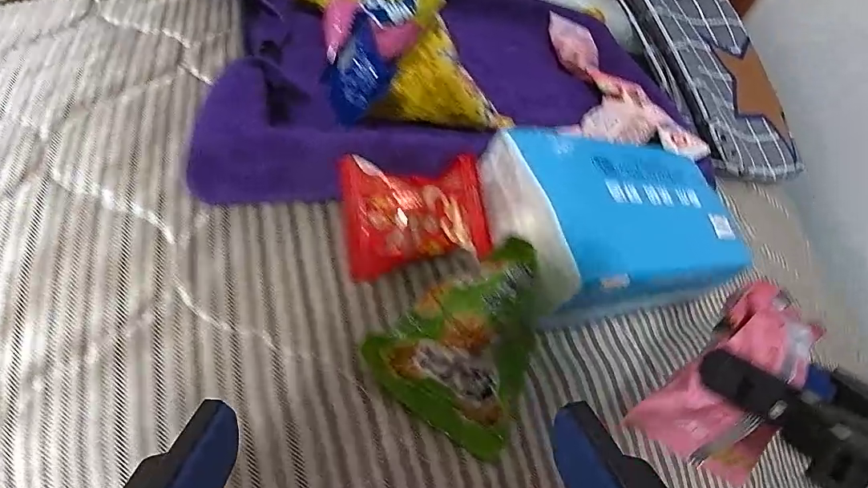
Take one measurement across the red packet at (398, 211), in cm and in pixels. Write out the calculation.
True span ≈ 6.7 cm
Opposite edges: (344, 222), (483, 195)
Apparent span = √((483 - 344)² + (222 - 195)²) = 142 px
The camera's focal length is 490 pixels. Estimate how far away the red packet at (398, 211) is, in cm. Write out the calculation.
Depth = focal length × true span / apparent span = 490 × 6.7 / 142 = 23.1 cm
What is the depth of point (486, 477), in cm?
18.7
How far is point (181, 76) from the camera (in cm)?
25.5
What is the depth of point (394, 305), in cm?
21.8
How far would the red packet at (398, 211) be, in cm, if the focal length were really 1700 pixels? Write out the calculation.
Depth = focal length × true span / apparent span = 1700 × 6.7 / 142 = 80.2 cm
